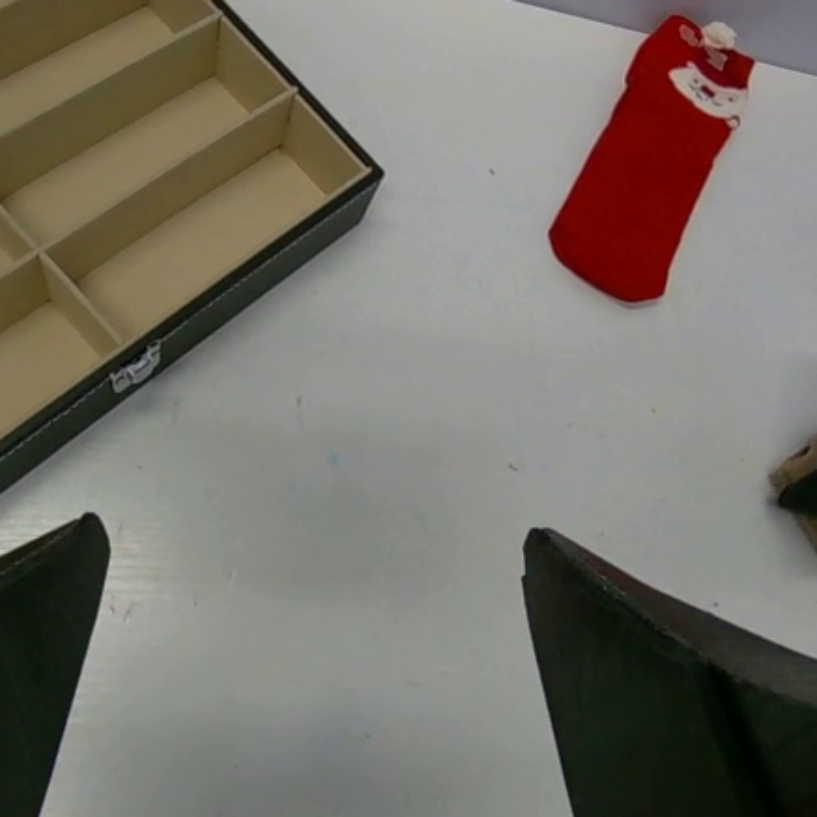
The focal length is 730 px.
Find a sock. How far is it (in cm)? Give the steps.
Position in the image: (625, 215)
Edge pixels: (605, 131), (706, 180)
Size in the image = sqrt((706 - 605)**2 + (180 - 131)**2) = 112 px
Actual size ~ 8.0 cm
Distance = focal length * actual size / size in the image = 730 * 8.0 / 112 = 52.1 cm
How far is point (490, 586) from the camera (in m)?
0.394
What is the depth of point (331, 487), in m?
0.386
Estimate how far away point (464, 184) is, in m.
0.457
